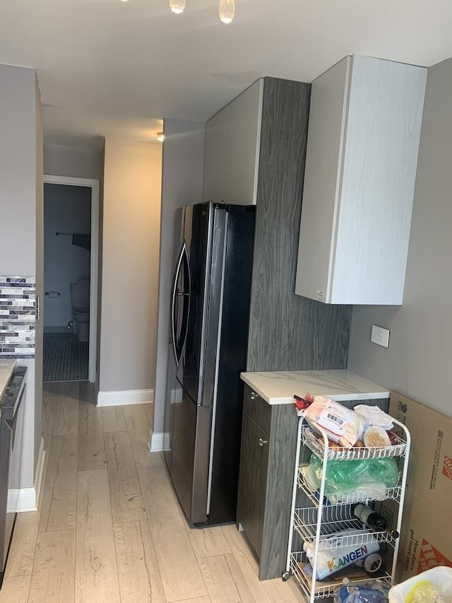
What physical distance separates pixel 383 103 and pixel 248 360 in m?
1.40

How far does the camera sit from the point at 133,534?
249 cm

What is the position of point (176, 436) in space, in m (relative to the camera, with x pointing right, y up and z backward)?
(-0.31, -0.84, -2.88)

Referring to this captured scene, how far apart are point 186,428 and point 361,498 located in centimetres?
108

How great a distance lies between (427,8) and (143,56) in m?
1.19

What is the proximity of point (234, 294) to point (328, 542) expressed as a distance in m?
1.25

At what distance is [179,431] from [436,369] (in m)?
1.54

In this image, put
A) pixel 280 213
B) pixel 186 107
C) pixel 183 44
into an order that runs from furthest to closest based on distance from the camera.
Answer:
1. pixel 186 107
2. pixel 280 213
3. pixel 183 44

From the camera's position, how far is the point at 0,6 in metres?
1.70

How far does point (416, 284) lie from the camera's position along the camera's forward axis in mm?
2127

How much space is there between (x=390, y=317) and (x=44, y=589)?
2042 mm

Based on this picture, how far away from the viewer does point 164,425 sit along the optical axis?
346 cm

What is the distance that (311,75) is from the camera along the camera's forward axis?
2256 millimetres

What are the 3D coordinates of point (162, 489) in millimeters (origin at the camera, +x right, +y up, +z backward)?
(-404, -1201, -2955)

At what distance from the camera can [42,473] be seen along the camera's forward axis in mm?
2973

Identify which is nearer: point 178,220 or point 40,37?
point 40,37

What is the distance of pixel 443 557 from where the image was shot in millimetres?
1876

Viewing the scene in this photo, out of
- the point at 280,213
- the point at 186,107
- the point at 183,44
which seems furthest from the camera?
the point at 186,107

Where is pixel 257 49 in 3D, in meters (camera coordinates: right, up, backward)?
(0.13, 1.08, -1.97)

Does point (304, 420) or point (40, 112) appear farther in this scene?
point (40, 112)

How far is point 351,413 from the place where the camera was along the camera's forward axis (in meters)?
1.98

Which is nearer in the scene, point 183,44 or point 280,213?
point 183,44

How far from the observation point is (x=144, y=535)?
248cm
